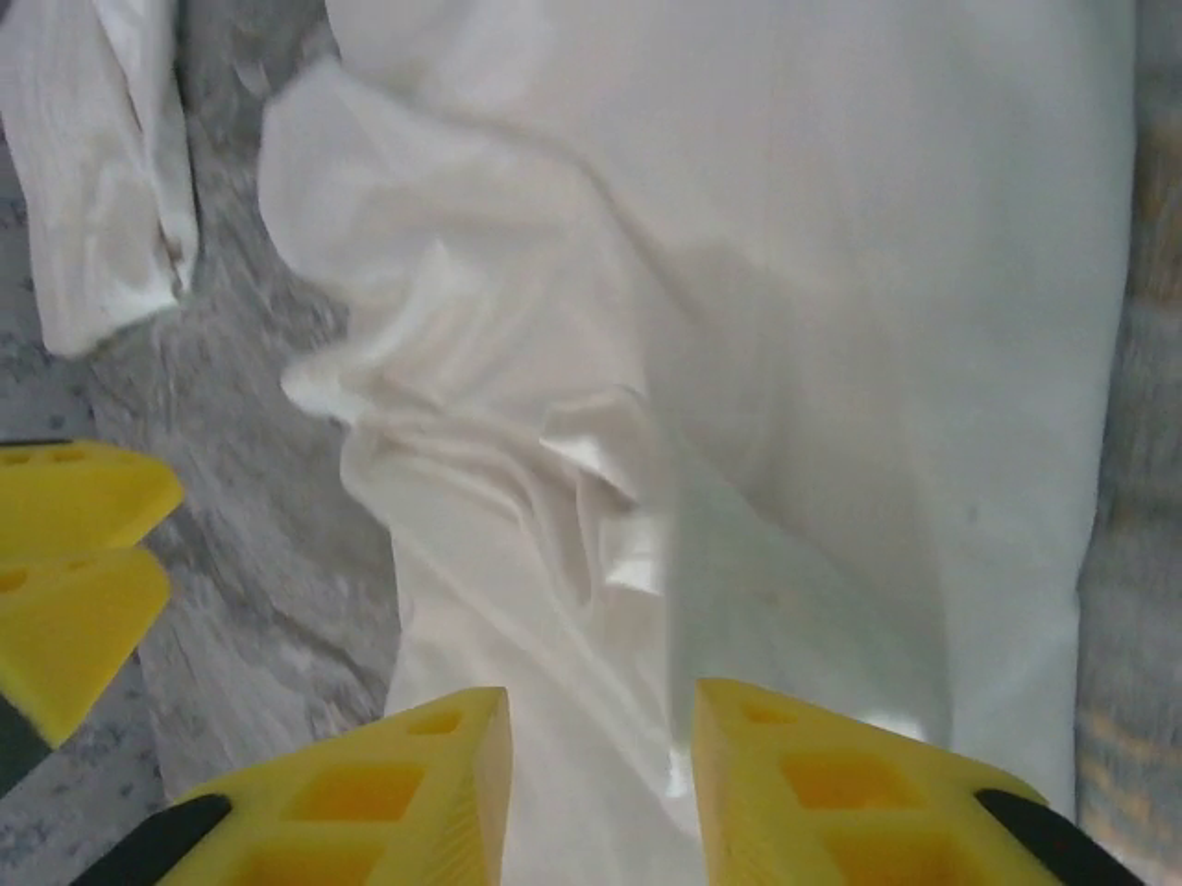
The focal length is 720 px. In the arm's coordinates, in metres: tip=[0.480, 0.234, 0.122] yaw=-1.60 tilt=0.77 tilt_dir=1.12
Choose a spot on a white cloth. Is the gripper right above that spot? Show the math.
White cloth: at (715, 377)
Spot straight below the gripper: (887, 541)
Gap right in the picture ~ -0.046 m
Gap up in the picture ~ 0.038 m
Picture right, in the arm's axes = (cos(yaw), sin(yaw)) = (cos(-1.60), sin(-1.60)) = (-0.029, -1.000)
Picture up, in the arm's axes = (-sin(yaw), cos(yaw)) = (1.000, -0.029)
Move = gap right * picture right + gap up * picture up = -0.046 * (-0.029, -1.000) + 0.038 * (1.000, -0.029) = (0.039, 0.045) m
Target = tip + move = (0.480, 0.234) + (0.039, 0.045) = (0.519, 0.279) m
Length of the move = sqrt(0.039**2 + 0.045**2) = 0.060 m
Lined up (within 0.02 m)? 0.060 >= 0.02, so no
